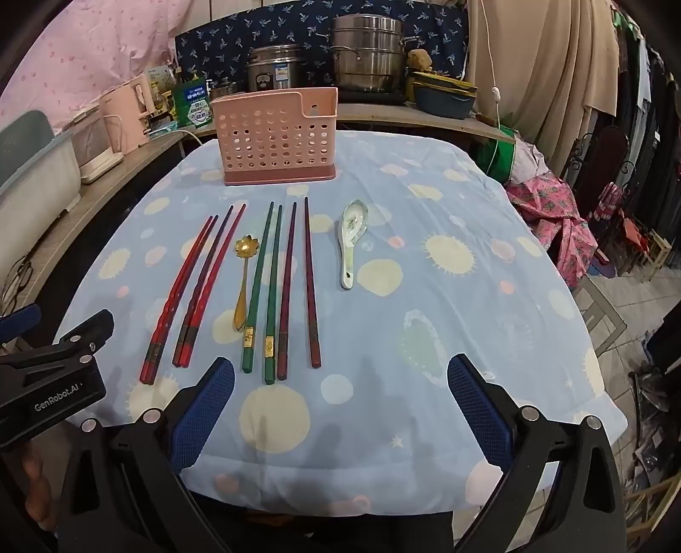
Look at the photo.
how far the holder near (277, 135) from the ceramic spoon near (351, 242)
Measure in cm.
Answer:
20.1
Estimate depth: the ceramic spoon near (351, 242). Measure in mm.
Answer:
290
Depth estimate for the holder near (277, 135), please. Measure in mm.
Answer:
329
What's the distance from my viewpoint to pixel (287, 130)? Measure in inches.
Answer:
12.7
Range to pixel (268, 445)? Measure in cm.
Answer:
15.6
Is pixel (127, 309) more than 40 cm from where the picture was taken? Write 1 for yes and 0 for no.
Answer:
0
